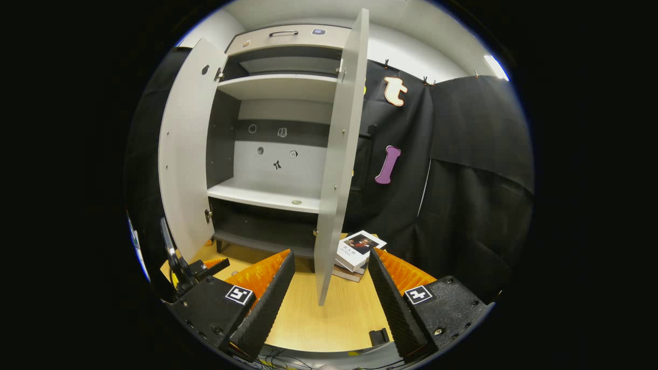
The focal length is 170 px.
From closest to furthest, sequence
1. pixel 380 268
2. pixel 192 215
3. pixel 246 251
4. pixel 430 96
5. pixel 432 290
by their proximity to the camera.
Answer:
pixel 432 290 → pixel 380 268 → pixel 192 215 → pixel 246 251 → pixel 430 96

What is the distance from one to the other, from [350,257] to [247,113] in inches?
32.00

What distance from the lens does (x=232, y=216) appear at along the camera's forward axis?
0.666 m

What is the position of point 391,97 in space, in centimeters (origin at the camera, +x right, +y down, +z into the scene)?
(41.6, -68.0, 87.5)

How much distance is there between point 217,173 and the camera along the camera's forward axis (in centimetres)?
54.4

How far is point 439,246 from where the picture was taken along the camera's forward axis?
836 millimetres

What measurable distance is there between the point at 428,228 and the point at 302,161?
0.990 metres

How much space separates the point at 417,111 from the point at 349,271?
121.4cm

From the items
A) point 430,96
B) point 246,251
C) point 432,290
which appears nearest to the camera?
point 432,290

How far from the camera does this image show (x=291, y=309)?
37.0 cm

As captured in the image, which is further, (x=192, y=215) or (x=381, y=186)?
(x=381, y=186)

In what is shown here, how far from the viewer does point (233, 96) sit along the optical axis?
474 millimetres

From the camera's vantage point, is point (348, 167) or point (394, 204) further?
point (394, 204)

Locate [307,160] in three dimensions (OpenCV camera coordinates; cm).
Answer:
(-9.1, -11.9, 67.8)

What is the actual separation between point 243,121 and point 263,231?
0.550 meters

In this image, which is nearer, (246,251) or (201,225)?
(201,225)

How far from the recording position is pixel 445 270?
706 millimetres

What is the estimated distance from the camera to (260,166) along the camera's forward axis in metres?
0.669

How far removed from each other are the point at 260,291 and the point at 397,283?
0.295 ft

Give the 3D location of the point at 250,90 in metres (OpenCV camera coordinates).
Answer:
(-0.283, -0.401, 0.433)

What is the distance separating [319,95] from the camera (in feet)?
1.669

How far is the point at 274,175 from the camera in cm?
68.6

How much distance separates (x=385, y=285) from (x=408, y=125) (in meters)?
1.117
